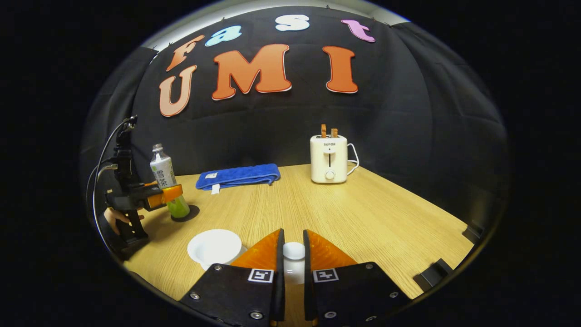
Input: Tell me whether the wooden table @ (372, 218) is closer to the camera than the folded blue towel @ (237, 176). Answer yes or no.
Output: yes
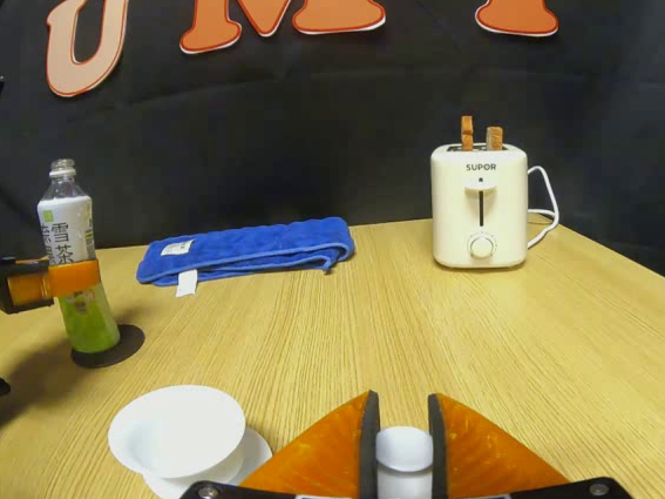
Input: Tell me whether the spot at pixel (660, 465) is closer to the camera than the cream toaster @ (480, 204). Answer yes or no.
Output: yes
